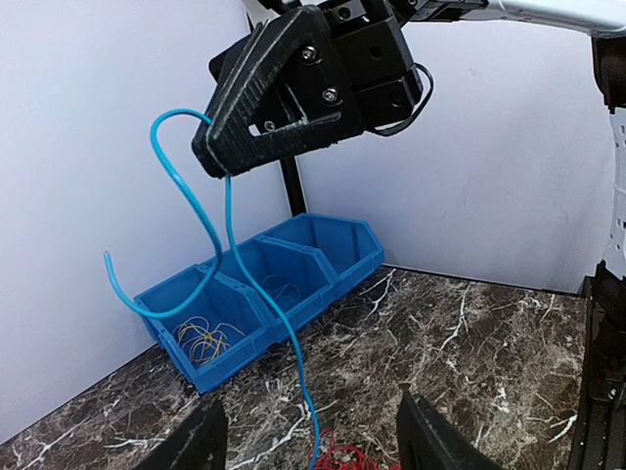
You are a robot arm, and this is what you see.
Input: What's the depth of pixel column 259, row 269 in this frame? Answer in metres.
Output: 0.749 metres.
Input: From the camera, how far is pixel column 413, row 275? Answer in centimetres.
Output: 66.9 centimetres.
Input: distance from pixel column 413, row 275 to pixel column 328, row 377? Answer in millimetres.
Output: 306 millimetres.
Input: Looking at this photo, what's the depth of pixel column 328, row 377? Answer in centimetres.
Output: 46.5 centimetres.
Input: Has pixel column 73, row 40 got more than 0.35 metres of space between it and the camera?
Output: Yes.
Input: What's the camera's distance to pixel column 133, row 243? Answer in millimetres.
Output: 600 millimetres.
